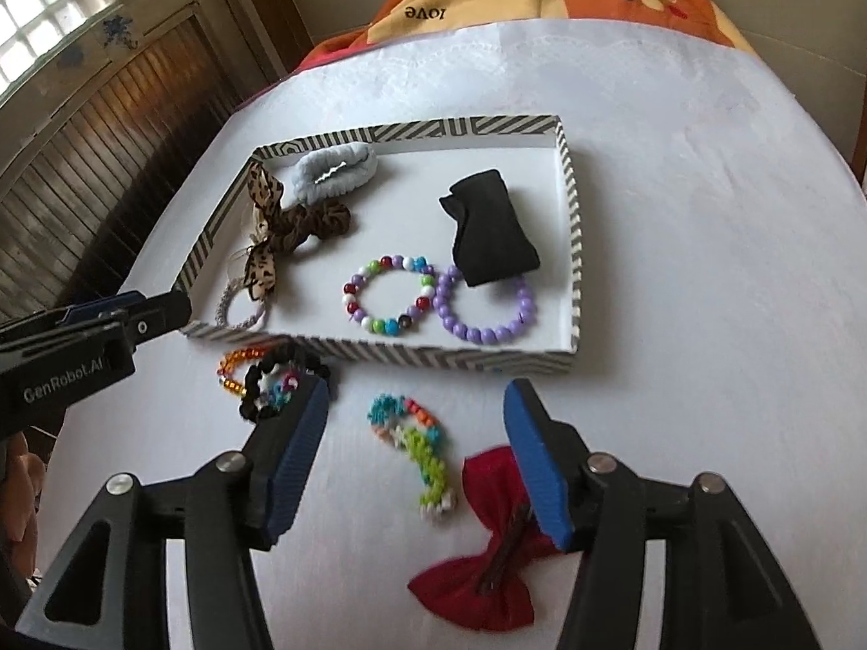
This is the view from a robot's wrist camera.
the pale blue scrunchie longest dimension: 8.0 centimetres
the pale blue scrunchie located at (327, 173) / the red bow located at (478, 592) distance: 34.1 centimetres
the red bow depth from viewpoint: 15.0 centimetres
